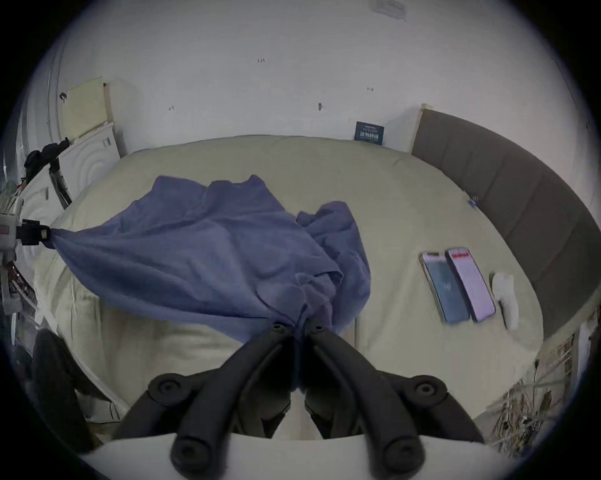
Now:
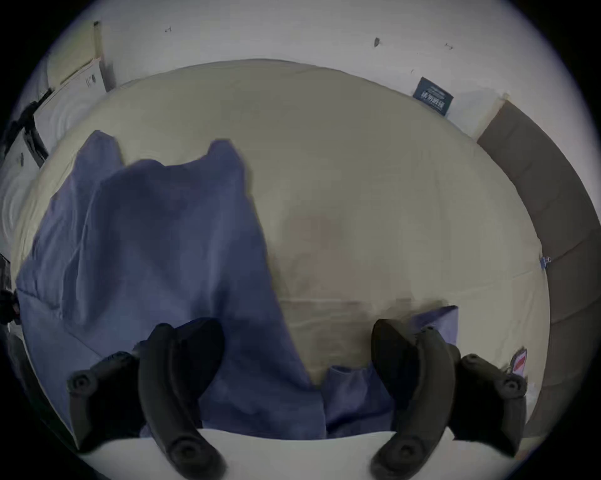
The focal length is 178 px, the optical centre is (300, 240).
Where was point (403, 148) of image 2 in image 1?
[327, 171]
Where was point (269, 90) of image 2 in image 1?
[260, 158]
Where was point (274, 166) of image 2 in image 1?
[271, 186]
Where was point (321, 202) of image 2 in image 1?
[288, 193]
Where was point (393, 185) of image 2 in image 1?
[318, 184]
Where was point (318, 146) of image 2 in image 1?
[286, 178]
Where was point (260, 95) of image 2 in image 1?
[257, 161]
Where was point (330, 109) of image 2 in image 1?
[291, 163]
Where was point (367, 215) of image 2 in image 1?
[306, 194]
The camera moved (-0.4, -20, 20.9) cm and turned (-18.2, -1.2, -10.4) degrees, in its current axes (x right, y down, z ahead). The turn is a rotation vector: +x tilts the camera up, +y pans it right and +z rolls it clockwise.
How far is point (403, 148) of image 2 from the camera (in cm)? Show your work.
Same point in image 1: (327, 171)
Lens distortion: too large to triangulate
Depth by eye ≈ 20.0 cm
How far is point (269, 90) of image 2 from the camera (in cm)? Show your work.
Same point in image 1: (260, 158)
Lens distortion: too large to triangulate
Depth by eye ≈ 23.7 cm
